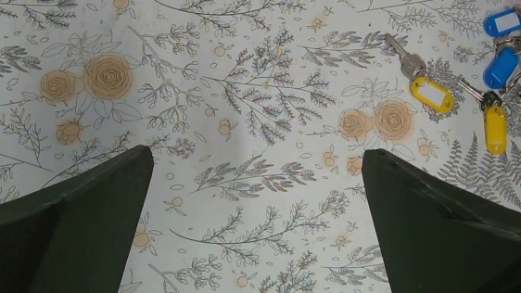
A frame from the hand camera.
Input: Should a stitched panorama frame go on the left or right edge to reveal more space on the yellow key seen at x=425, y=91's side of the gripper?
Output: Right
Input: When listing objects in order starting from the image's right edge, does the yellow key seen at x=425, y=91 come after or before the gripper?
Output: Before
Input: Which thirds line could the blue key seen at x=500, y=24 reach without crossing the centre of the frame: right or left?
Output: Right
